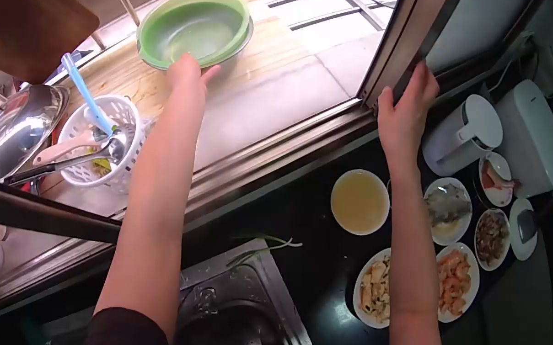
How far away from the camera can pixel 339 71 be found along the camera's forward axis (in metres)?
0.615

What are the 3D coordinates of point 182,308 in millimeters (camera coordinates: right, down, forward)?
(-219, 337, 605)

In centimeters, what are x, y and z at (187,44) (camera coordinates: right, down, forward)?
(-18.8, -29.7, 57.2)

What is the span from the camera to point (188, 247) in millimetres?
645

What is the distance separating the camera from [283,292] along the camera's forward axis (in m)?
0.617

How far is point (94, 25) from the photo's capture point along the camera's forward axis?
0.503 m

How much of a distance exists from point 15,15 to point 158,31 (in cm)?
35.5

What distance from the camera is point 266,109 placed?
552 mm

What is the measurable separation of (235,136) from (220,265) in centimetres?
31.5

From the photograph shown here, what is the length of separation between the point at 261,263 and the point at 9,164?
664mm

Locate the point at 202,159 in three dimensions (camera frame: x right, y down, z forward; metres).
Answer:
(-0.139, -0.025, 0.517)

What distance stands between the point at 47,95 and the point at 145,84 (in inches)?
10.68

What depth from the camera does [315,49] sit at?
0.637 meters

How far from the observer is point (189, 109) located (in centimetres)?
35.8

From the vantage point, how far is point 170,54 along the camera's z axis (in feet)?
1.885

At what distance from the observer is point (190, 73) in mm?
397
